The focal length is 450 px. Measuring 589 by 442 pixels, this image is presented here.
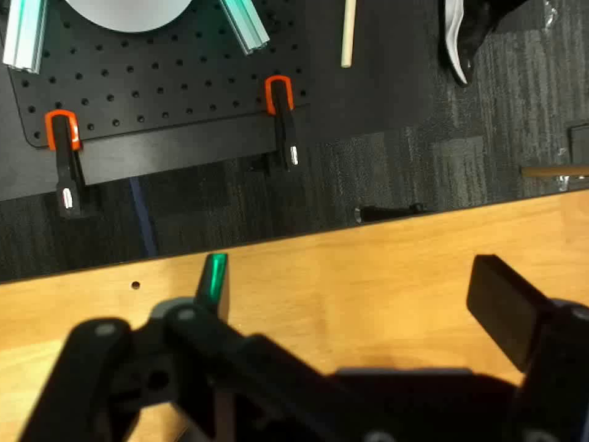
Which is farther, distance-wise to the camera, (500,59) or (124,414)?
(500,59)

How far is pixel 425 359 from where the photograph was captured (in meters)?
0.565

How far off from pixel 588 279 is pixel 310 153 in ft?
3.212

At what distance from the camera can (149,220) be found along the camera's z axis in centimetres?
137.1

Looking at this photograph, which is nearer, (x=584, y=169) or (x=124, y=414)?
(x=124, y=414)

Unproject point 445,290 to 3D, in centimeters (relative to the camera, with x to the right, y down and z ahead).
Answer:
(18.5, 8.6, 56.7)

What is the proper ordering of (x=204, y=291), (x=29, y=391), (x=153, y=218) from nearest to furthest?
(x=204, y=291)
(x=29, y=391)
(x=153, y=218)

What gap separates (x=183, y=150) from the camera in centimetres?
48.5

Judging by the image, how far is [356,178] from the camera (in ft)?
5.023

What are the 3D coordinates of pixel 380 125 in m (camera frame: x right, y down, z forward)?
(0.099, -0.112, 0.534)

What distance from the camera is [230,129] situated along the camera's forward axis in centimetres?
49.5

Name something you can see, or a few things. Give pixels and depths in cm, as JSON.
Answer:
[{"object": "black perforated plate", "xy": [162, 79], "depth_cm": 46.8}]

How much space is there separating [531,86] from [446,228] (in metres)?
1.377

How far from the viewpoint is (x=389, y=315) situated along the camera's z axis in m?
0.550

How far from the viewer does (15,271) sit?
1286 millimetres

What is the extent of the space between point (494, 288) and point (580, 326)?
0.113 ft

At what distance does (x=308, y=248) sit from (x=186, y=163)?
0.168 metres

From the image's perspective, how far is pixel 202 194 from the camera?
55.37 inches
